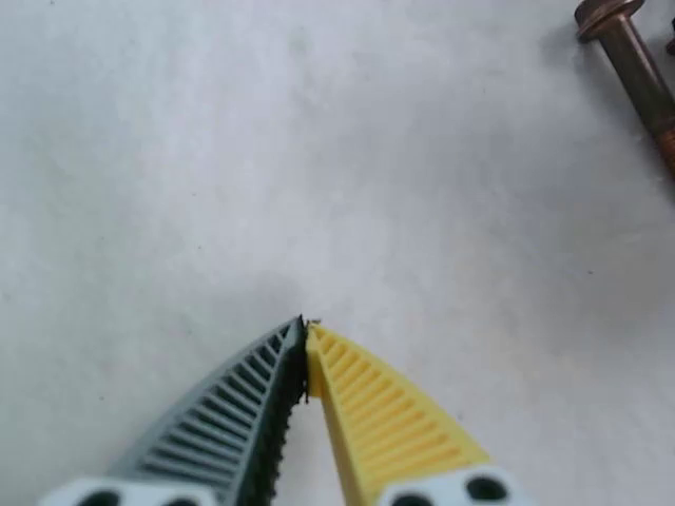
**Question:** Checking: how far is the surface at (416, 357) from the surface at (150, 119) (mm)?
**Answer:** 117 mm

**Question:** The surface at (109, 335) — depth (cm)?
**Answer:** 14.8 cm

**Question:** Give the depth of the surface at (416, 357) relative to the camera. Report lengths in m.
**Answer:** 0.142 m

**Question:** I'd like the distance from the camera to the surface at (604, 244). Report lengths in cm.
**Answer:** 14.6 cm

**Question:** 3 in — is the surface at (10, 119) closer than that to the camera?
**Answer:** no

